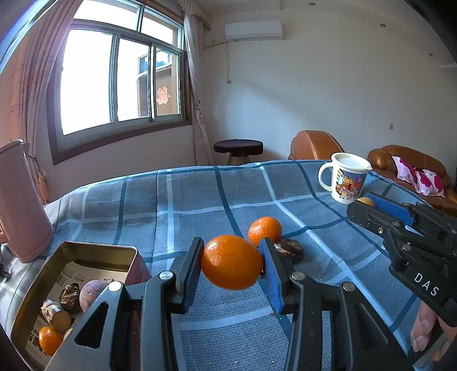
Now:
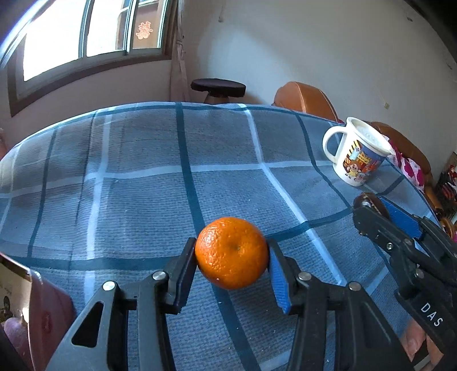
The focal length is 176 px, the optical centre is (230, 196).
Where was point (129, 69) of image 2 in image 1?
[157, 134]
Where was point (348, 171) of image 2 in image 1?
[340, 194]
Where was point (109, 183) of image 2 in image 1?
[178, 216]
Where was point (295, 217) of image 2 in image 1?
[299, 226]
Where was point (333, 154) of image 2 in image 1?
[329, 185]
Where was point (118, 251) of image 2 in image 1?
hidden
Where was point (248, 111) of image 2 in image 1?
[262, 167]
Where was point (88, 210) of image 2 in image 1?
[165, 230]
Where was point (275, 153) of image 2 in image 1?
[284, 192]
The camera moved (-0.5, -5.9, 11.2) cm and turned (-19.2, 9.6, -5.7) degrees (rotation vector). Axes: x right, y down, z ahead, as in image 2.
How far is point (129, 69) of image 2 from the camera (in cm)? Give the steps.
Match in image 1: (157, 134)
Lens distortion: too large to triangulate
Depth by eye ≈ 104.7 cm
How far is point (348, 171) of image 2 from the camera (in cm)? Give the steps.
Match in image 1: (340, 194)
Lens distortion: too large to triangulate
Depth by eye ≈ 24.8 cm
